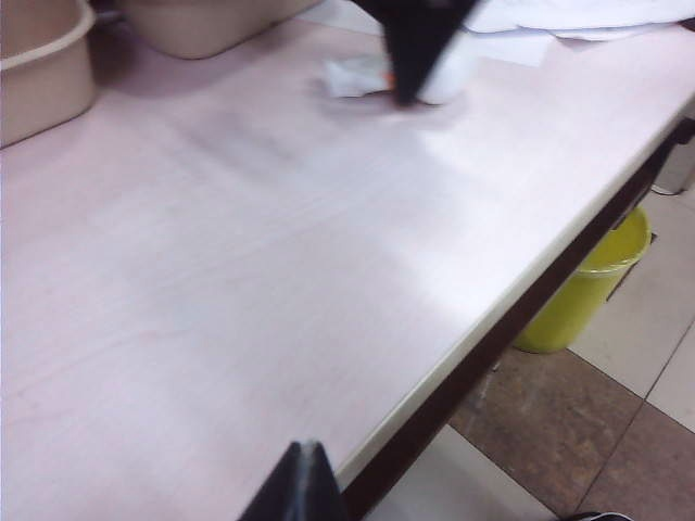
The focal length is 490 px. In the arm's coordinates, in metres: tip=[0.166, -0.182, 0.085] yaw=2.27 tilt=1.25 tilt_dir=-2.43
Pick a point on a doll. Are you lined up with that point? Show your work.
Doll: pixel (449, 79)
Spot straight below the gripper: below the picture
Gap right in the picture ≈ 0.058 m
Gap up in the picture ≈ 0.234 m
Picture right, in the arm's axes = (cos(yaw), sin(yaw)) = (cos(2.27), sin(2.27)) = (-0.644, 0.765)
Picture up, in the arm's axes = (-sin(yaw), cos(yaw)) = (-0.765, -0.644)
Move = gap right × picture right + gap up × picture up = 0.058 × (-0.644, 0.765) + 0.234 × (-0.765, -0.644) = (-0.216, -0.106) m
Goal = tip + move = (0.166, -0.182) + (-0.216, -0.106) = (-0.050, -0.288) m
Length of the move = √((-0.216)² + (-0.106)²) = 0.241 m
Lined up (within 0.02 m)? 0.241 ≥ 0.02, so no
